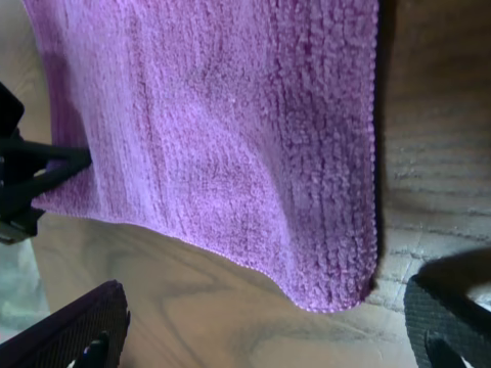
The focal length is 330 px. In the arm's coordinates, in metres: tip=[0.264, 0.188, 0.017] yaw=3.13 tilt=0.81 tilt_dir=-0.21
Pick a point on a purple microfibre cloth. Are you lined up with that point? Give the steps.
Purple microfibre cloth: pixel (212, 91)
Going straight down, the gripper lands at: (316, 270)
Error right in the picture: about -0.055 m
Error up in the picture: about 0.058 m
Picture right, in the arm's axes = (cos(yaw), sin(yaw)) = (cos(3.13), sin(3.13)) = (-1.000, 0.012)
Picture up, in the arm's axes = (-sin(yaw), cos(yaw)) = (-0.012, -1.000)
Move = error right * picture right + error up * picture up = -0.055 * (-1.000, 0.012) + 0.058 * (-0.012, -1.000) = (0.054, -0.059) m
Target = tip + move = (0.264, 0.188) + (0.054, -0.059) = (0.318, 0.129) m
Distance to move = sqrt(0.054^2 + (-0.059)^2) = 0.080 m
Lined up (within 0.02 m)? 0.080 >= 0.02, so no
